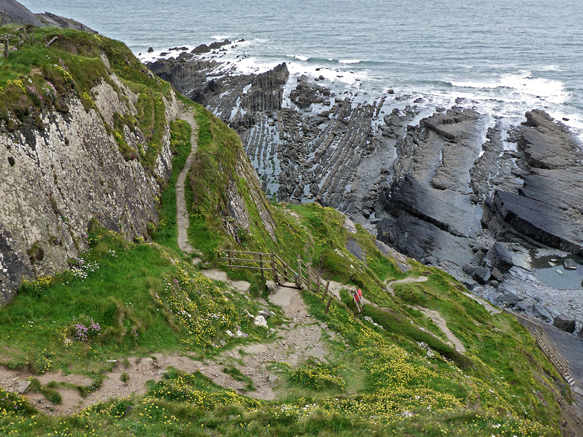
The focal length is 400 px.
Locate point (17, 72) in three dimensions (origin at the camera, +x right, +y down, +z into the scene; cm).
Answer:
(-1567, -837, 2296)

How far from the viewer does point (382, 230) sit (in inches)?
2164

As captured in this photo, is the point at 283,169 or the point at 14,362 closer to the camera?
the point at 14,362

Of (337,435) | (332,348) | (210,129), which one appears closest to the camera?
(337,435)

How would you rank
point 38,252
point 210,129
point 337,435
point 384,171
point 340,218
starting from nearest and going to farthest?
point 337,435 → point 38,252 → point 210,129 → point 340,218 → point 384,171

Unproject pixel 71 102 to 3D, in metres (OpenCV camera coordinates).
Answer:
(-14.15, -7.48, 25.89)

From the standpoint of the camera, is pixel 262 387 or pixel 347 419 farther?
pixel 262 387

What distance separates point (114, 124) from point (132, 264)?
47.3 ft

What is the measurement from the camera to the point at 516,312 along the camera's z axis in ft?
137

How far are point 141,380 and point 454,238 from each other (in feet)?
153

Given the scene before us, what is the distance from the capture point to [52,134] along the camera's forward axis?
22.7 m

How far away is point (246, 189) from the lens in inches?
1556

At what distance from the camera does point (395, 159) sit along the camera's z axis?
7240 centimetres

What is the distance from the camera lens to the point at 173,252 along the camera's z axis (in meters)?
25.3

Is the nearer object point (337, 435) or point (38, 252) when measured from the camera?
point (337, 435)

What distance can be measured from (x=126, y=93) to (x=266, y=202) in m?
17.2

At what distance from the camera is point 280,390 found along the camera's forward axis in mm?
18646

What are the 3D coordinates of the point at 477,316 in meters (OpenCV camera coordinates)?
(17.06, 9.02, 37.48)

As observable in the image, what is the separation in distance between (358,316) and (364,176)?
41065 millimetres

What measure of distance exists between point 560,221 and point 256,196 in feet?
134

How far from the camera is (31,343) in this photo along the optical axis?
15.4 meters

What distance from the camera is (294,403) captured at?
17.3m

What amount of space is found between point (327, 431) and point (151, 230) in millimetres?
19091
